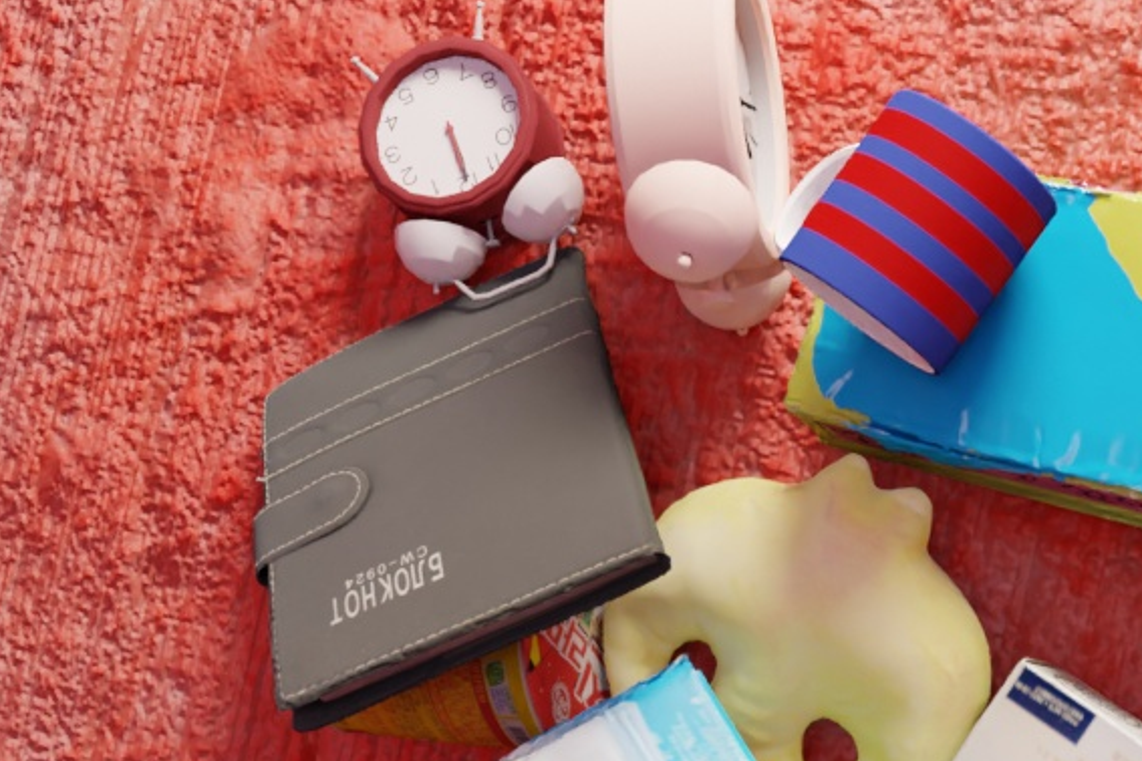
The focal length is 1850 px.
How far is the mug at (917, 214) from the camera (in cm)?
70.3
